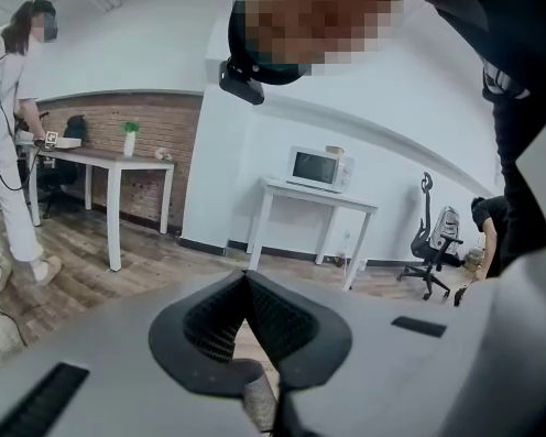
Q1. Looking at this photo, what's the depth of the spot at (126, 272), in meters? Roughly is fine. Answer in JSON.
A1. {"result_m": 0.82}

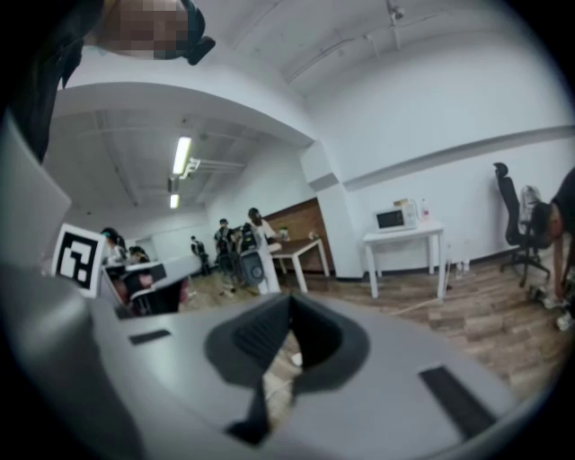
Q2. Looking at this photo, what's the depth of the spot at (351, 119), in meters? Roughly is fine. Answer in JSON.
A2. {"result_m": 1.41}

